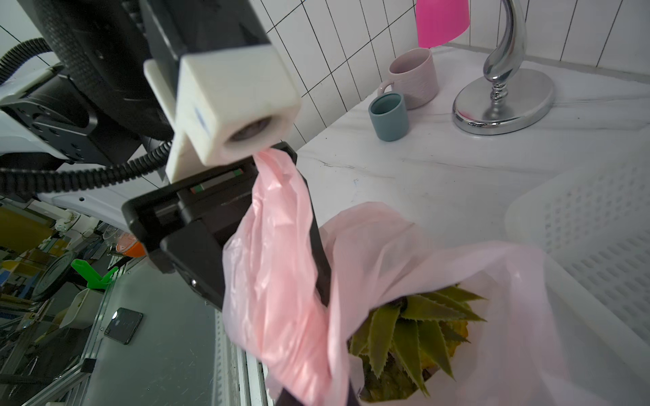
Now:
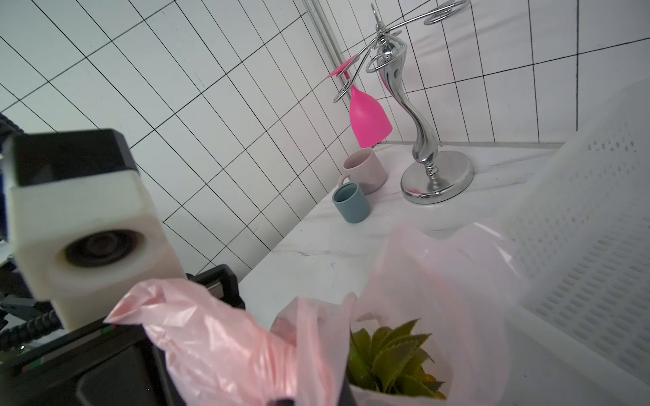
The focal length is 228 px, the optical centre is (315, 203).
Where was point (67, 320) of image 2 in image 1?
moved
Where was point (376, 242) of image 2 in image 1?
[408, 166]
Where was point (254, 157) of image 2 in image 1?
[284, 39]
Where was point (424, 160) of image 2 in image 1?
[494, 78]
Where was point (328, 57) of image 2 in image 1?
out of view
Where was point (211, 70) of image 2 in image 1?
out of view
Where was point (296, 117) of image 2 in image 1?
out of view
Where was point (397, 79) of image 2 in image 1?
out of view
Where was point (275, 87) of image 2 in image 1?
out of view
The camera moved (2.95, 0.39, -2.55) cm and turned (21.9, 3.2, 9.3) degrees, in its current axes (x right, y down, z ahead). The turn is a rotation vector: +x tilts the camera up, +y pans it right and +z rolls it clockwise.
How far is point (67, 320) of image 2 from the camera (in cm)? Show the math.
Match in image 1: it moved, so can't triangulate
Estimated depth ≈ 9.4 cm
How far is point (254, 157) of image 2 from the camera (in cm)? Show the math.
Match in image 1: (284, 39)
Lens distortion: small, but non-square pixels can throw off triangulation
Estimated depth ≈ 67.3 cm
